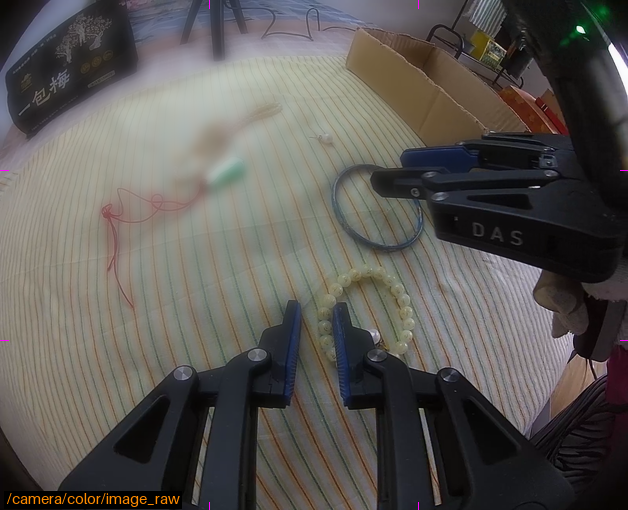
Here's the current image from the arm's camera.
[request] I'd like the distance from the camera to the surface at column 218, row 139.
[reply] 16.2 cm
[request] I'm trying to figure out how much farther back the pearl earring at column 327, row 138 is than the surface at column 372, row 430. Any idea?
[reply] 7.1 cm
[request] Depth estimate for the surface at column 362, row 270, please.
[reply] 13.8 cm
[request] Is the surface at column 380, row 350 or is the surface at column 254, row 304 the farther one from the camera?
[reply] the surface at column 254, row 304
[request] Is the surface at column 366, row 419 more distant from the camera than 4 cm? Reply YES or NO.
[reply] YES
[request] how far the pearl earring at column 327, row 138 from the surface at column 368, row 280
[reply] 11.2 cm
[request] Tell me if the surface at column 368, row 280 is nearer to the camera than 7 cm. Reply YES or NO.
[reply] NO
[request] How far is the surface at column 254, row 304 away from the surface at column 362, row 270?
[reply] 6.3 cm
